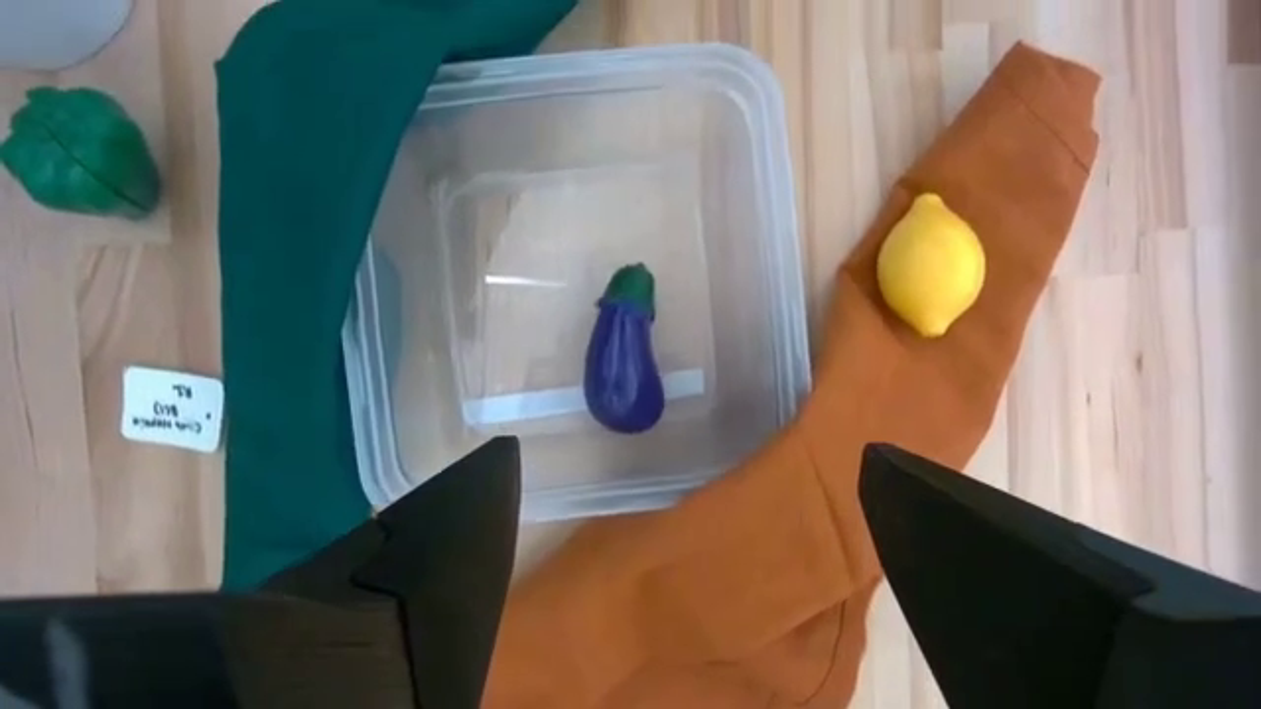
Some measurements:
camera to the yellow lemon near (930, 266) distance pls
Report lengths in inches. 10.7 inches.
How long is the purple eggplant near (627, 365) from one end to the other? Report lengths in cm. 6.9 centimetres.
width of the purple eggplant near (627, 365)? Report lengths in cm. 3.0 centimetres.
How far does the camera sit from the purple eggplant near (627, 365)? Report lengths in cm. 27.3 centimetres.
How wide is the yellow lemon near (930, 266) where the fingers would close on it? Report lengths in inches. 1.8 inches.
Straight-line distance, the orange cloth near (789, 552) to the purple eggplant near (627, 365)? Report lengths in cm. 9.9 centimetres.
